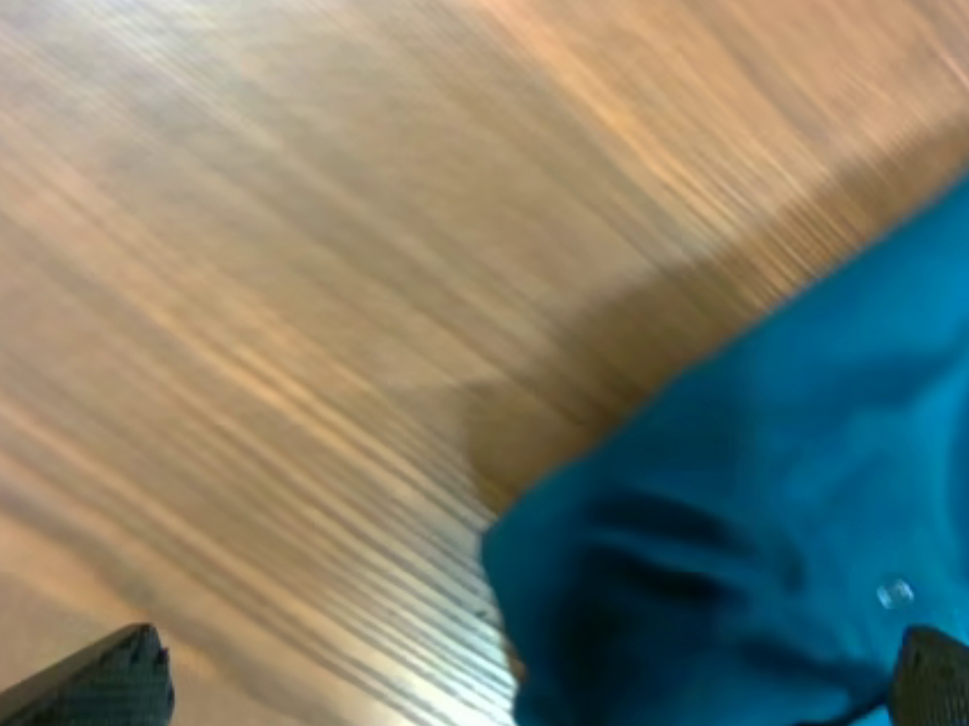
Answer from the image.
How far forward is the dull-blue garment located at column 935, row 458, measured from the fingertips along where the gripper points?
6.3 inches.
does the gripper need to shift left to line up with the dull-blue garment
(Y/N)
N.
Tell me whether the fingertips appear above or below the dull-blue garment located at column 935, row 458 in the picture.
Below.
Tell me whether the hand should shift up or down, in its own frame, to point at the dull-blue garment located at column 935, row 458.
Down.
